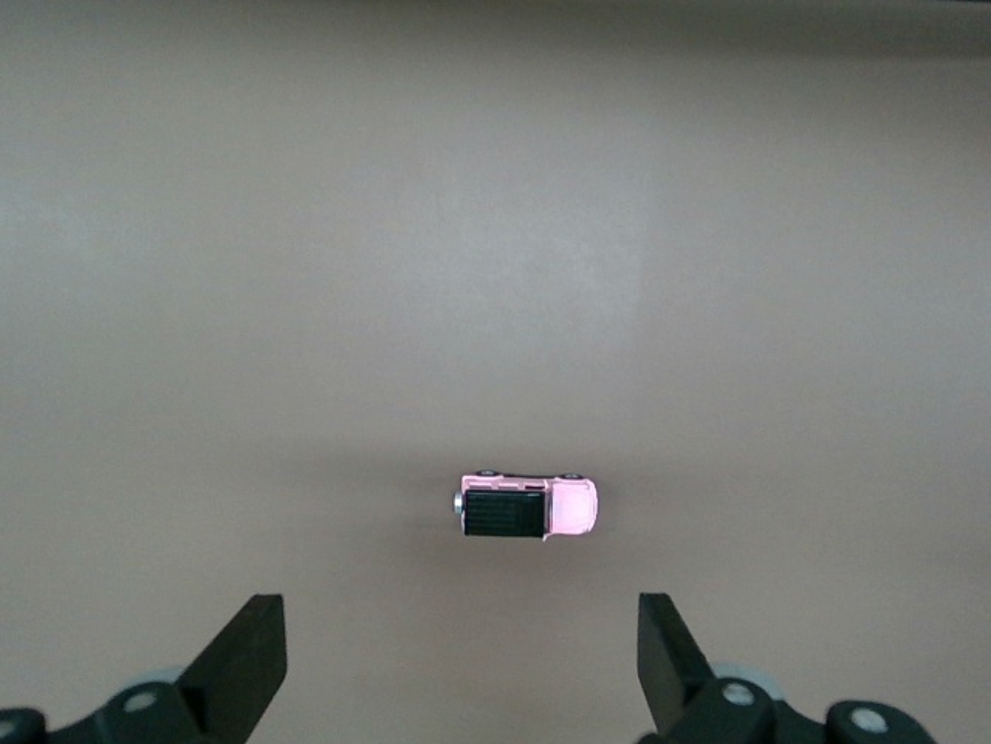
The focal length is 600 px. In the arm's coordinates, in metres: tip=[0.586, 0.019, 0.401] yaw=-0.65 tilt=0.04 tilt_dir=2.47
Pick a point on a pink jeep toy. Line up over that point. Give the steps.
Pink jeep toy: at (497, 504)
Where the gripper would land: (507, 406)
Error right in the picture ≈ -0.009 m
Error up in the picture ≈ -0.079 m
Picture right, in the arm's axes = (cos(yaw), sin(yaw)) = (cos(-0.65), sin(-0.65)) = (0.796, -0.605)
Picture up, in the arm's axes = (-sin(yaw), cos(yaw)) = (0.605, 0.796)
Move = error right * picture right + error up * picture up = -0.009 * (0.796, -0.605) + (-0.079) * (0.605, 0.796) = (-0.055, -0.057) m
Target = tip + move = (0.586, 0.019) + (-0.055, -0.057) = (0.531, -0.038) m
Distance to move = sqrt((-0.055)^2 + (-0.057)^2) = 0.079 m
Lined up before moving (within 0.02 m)? 0.079 >= 0.02, so no
